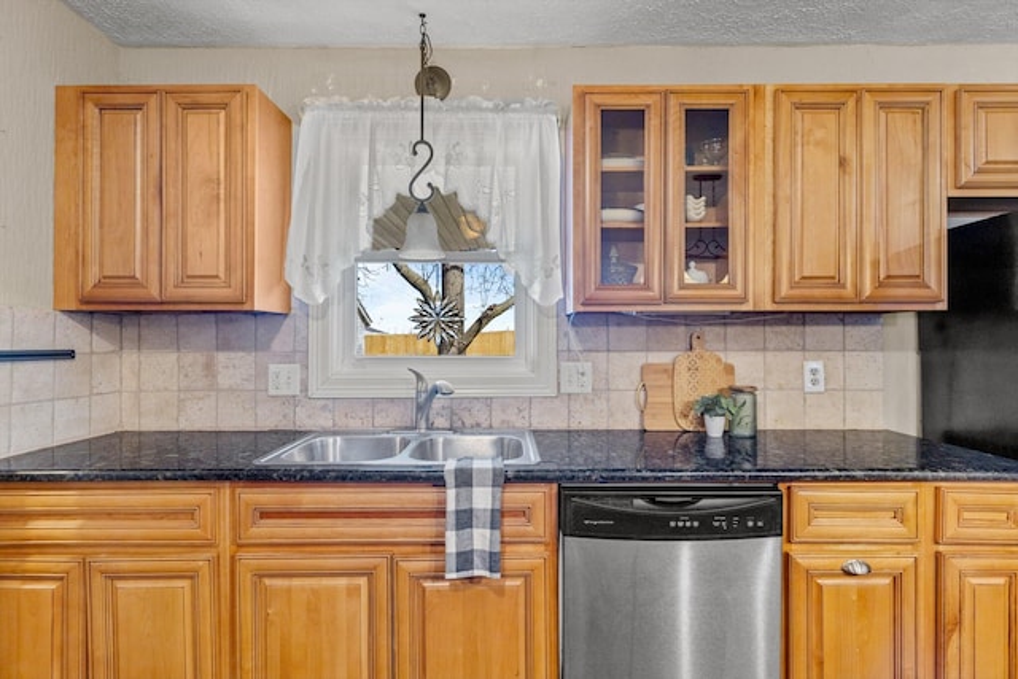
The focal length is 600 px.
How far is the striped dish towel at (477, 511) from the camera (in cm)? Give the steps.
Edges: (474, 457), (474, 578)
Actual size ~ 32.2 cm
Apparent size = 578 - 457 = 121 px
Distance from the camera = focal length * actual size / apparent size = 600 * 32.2 / 121 = 159.7 cm
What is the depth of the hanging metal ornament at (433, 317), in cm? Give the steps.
Edges: (409, 320), (463, 320)
Actual size ~ 21.2 cm
Apparent size = 463 - 409 = 54 px
Distance from the camera = focal length * actual size / apparent size = 600 * 21.2 / 54 = 235.6 cm
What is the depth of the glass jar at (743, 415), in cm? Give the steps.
Edges: (743, 385), (743, 438)
Actual size ~ 18.5 cm
Apparent size = 438 - 385 = 53 px
Distance from the camera = focal length * actual size / apparent size = 600 * 18.5 / 53 = 209.4 cm
